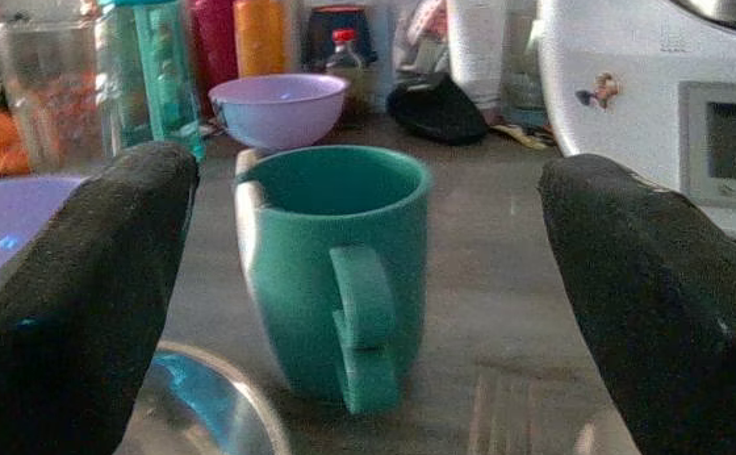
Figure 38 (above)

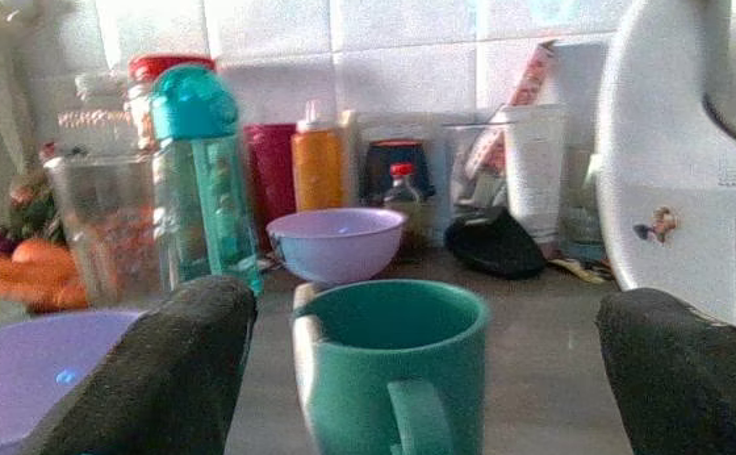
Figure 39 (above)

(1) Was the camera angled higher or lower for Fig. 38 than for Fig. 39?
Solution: Lower
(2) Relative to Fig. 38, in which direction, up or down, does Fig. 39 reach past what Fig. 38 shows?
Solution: Up
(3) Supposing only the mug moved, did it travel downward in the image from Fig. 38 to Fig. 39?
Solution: Yes
